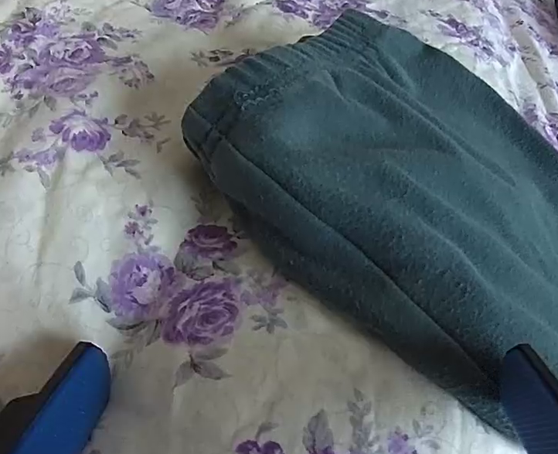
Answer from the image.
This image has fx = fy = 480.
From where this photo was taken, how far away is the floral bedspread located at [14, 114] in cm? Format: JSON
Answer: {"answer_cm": 14.5}
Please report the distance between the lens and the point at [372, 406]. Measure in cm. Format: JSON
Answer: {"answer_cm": 10.7}
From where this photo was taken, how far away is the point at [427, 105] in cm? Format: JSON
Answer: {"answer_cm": 18.0}
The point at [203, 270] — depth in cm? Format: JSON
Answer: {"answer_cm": 12.6}
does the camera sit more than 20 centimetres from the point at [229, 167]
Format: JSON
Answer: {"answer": false}
